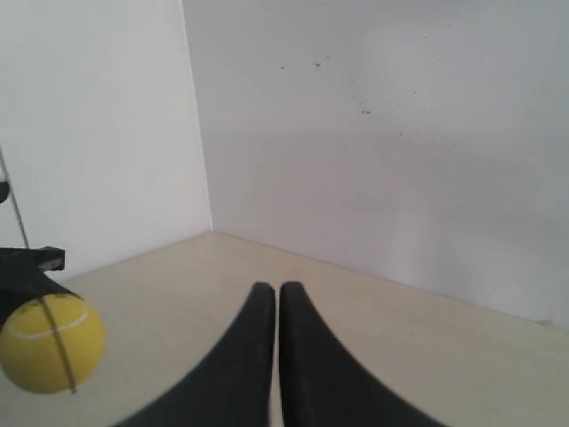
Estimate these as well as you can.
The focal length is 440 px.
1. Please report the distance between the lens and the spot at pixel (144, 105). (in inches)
Depth: 40.0 in.
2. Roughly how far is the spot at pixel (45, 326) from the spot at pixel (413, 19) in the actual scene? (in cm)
Straight line: 63.3 cm.
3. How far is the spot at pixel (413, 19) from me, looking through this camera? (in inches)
Roughly 26.8 in from the viewpoint.
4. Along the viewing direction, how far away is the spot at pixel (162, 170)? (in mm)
Roughly 1073 mm from the viewpoint.
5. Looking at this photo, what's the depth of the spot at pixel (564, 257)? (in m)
I'd estimate 0.608 m.
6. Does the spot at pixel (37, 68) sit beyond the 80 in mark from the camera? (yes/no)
no
